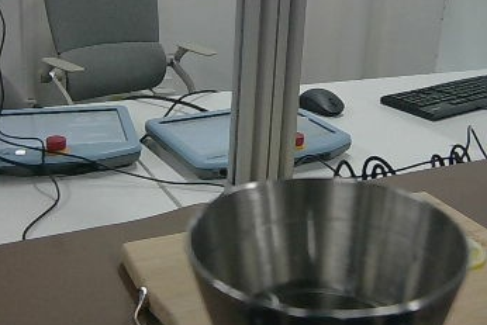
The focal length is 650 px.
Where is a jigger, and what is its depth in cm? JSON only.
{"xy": [330, 279], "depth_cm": 13.6}
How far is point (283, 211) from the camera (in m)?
0.135
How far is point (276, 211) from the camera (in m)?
0.134
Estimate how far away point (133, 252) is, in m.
0.530
